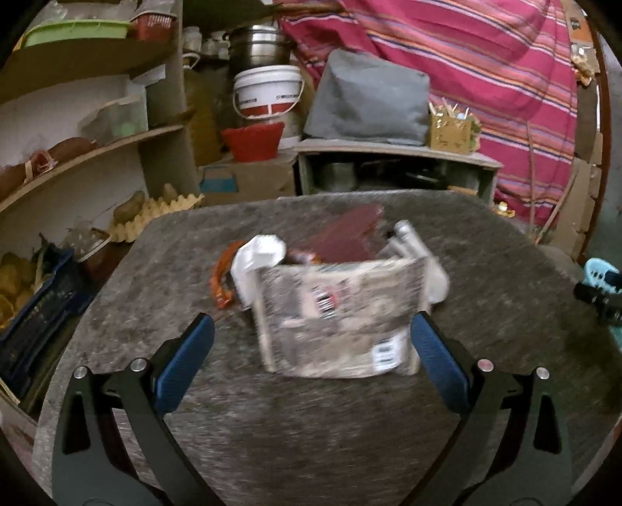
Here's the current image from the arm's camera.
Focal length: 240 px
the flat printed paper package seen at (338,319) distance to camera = 6.1 inches.
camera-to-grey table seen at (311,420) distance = 5.5 inches.
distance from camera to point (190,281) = 10.9 inches.
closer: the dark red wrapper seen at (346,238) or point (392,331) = Point (392,331).
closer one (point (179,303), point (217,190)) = Point (179,303).
